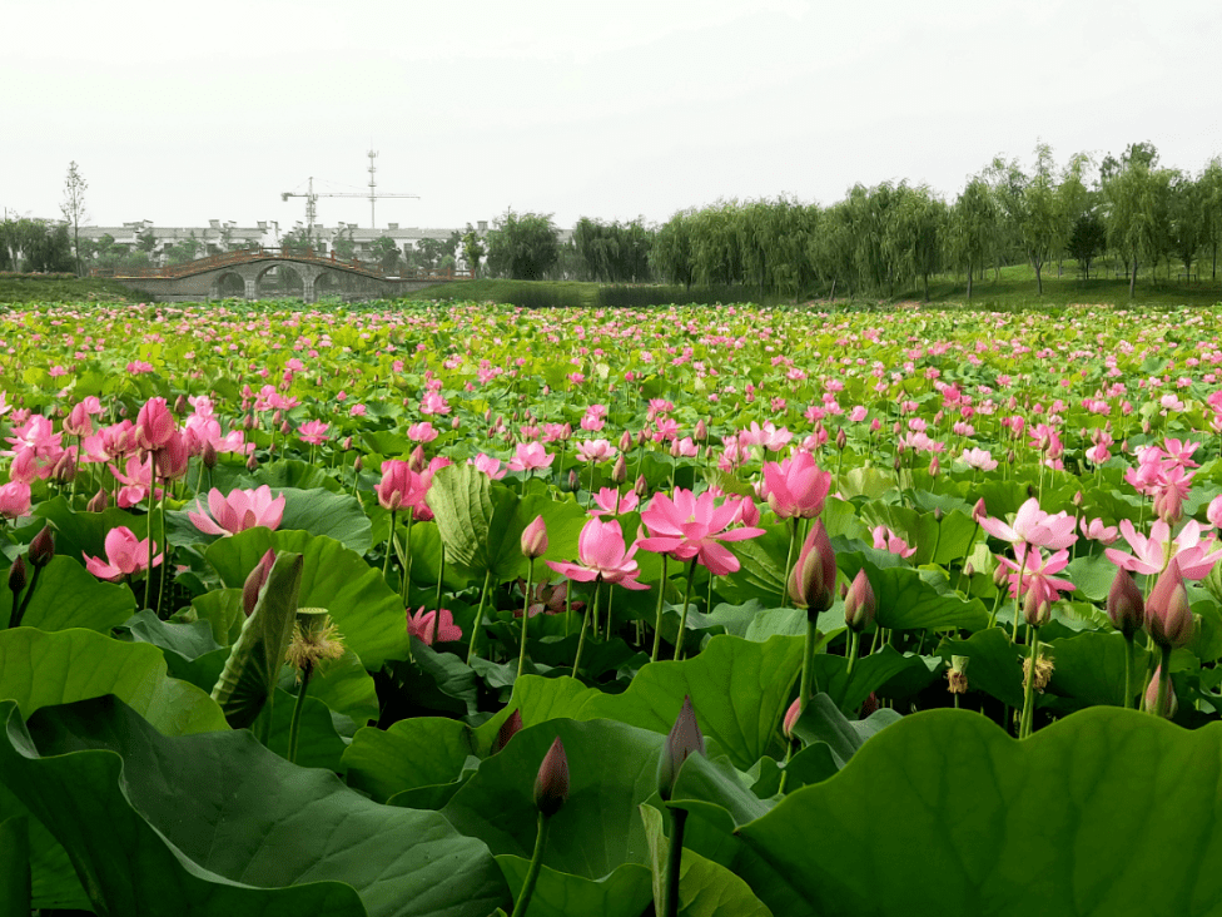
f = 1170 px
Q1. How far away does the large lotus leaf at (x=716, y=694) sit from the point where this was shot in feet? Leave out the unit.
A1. 6.6

